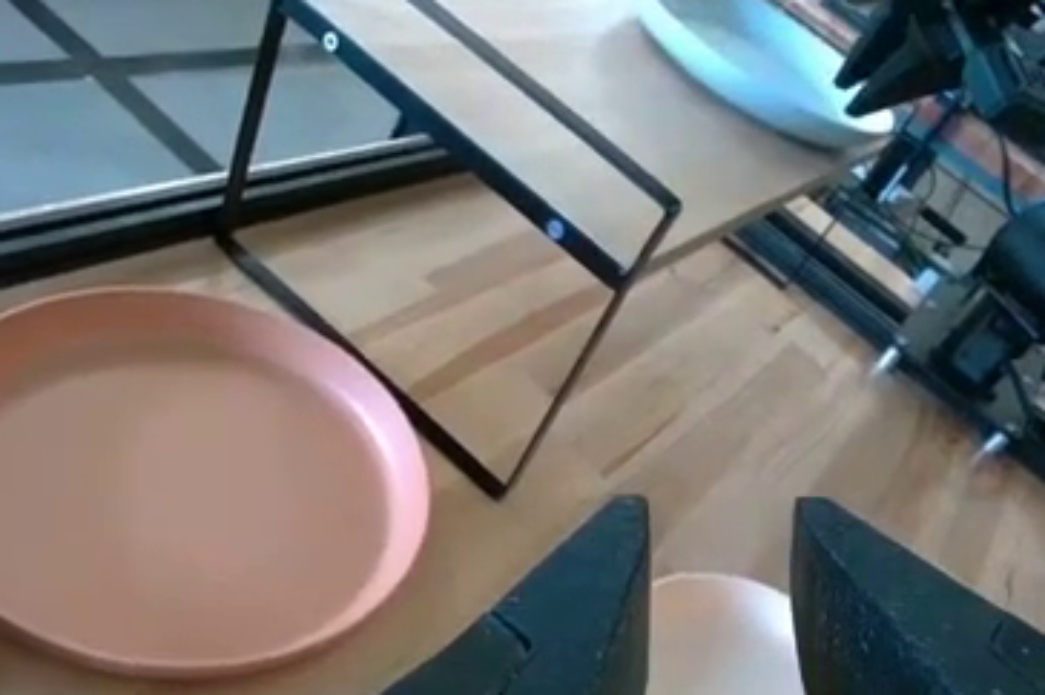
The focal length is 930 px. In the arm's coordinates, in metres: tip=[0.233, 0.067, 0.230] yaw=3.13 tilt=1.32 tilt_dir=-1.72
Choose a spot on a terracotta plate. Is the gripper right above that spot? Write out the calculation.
Terracotta plate: at (153, 475)
Going straight down, the gripper lands: below the picture
Offset right in the picture ≈ -0.105 m
Offset up in the picture ≈ 0.196 m
Picture right, in the arm's axes = (cos(yaw), sin(yaw)) = (cos(3.13), sin(3.13)) = (-1.000, 0.012)
Picture up, in the arm's axes = (-sin(yaw), cos(yaw)) = (-0.012, -1.000)
Move = offset right * picture right + offset up * picture up = -0.105 * (-1.000, 0.012) + 0.196 * (-0.012, -1.000) = (0.103, -0.197) m
Goal = tip + move = (0.233, 0.067) + (0.103, -0.197) = (0.336, -0.130) m
Length of the move = sqrt(0.103^2 + (-0.197)^2) = 0.222 m
Lined up (within 0.02 m)? 0.222 >= 0.02, so no
